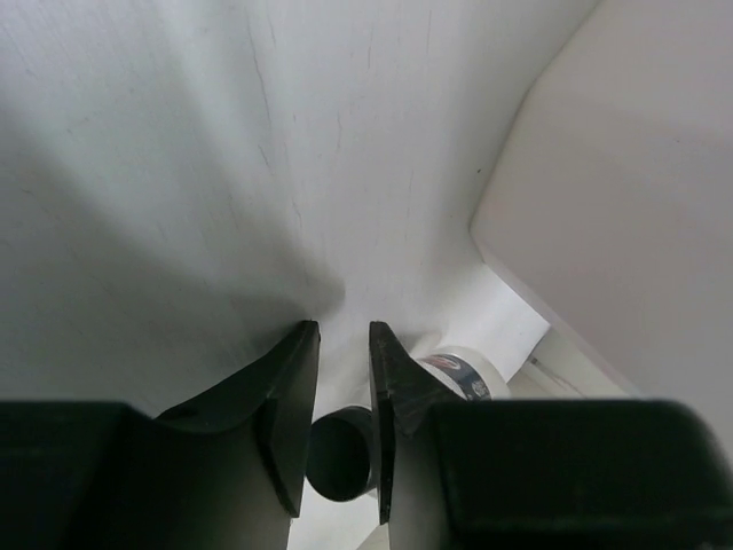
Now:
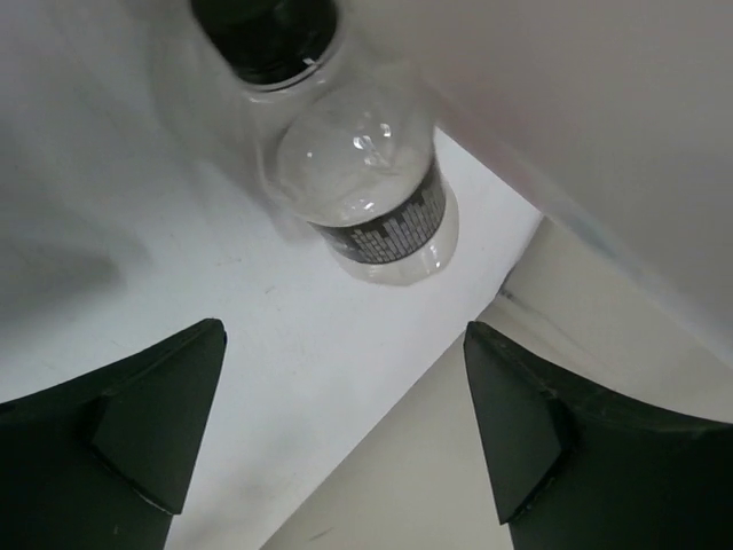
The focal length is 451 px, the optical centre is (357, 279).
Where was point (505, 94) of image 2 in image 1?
[611, 328]
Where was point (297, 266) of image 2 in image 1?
hidden
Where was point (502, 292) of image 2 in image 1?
[529, 359]
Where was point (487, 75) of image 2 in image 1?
[597, 313]
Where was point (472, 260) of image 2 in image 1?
[513, 345]
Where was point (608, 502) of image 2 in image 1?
on the gripper
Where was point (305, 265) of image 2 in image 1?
hidden
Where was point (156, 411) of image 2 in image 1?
on the gripper
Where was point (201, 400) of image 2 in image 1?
on the gripper
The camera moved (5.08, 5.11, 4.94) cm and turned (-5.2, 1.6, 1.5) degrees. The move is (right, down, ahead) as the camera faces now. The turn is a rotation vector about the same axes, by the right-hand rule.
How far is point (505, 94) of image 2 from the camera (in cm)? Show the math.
Match in image 1: (611, 328)
Lens distortion: small
Without the rotation = (611, 328) rotated by (5.2, -1.6, -1.5) degrees = (594, 280)
Parallax in y = 280 − 94 = 186 px
Pixels from centre = 280 − 279 = 1 px
Depth = (focal length × move down − pixels from centre × move ahead) ÷ parallax = (451 × 5.11 − 1 × 4.94) ÷ 186 = (2304.61 − 4.94) ÷ 186 = 2299.67 ÷ 186 = 12.4 cm
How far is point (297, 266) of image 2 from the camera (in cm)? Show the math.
Match in image 1: hidden, so can't triangulate
Estimated depth ≈ 24.4 cm
